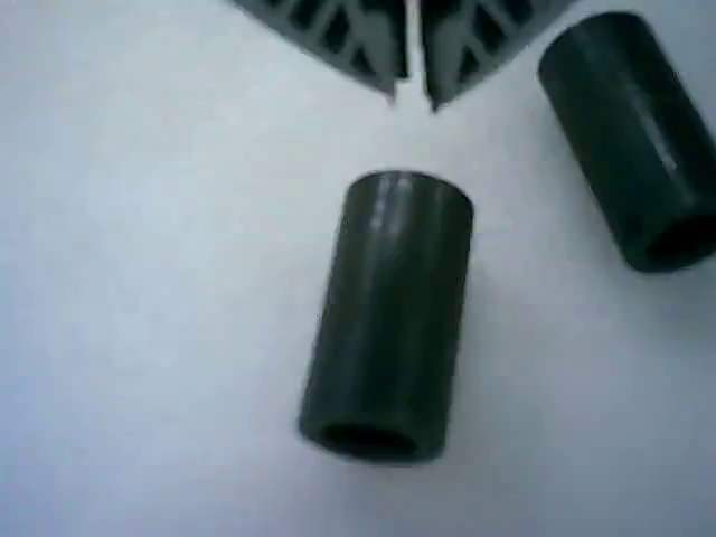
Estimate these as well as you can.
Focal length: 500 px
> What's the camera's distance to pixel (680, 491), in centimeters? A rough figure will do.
23 cm
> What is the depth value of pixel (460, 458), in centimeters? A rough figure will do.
23 cm
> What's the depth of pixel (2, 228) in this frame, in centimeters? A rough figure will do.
18 cm
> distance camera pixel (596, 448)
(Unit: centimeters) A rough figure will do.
22 cm
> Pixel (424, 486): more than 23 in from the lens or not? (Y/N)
N
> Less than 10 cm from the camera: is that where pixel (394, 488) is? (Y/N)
N
